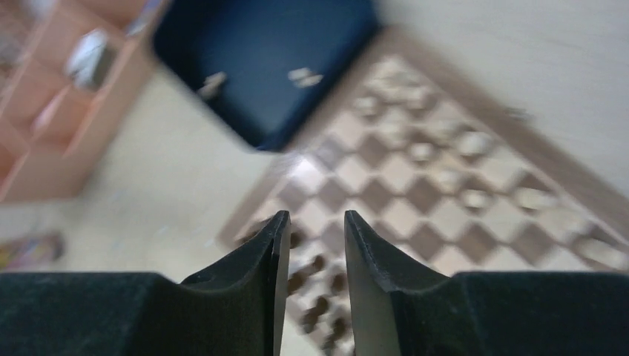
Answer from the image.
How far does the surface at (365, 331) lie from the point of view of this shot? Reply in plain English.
The surface at (365, 331) sits 0.085 metres from the camera.
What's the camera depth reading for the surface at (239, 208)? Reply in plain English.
The estimated depth of the surface at (239, 208) from the camera is 0.350 metres.
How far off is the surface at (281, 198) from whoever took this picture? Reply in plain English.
The image puts the surface at (281, 198) at a depth of 0.333 metres.
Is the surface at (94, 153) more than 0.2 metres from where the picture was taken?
Yes
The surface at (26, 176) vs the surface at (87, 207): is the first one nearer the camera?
Yes
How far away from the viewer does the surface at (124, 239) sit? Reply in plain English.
From where the picture was taken, the surface at (124, 239) is about 0.431 metres away.
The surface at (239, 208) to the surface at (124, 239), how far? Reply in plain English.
The segment joining the surface at (239, 208) and the surface at (124, 239) has a length of 0.200 metres.
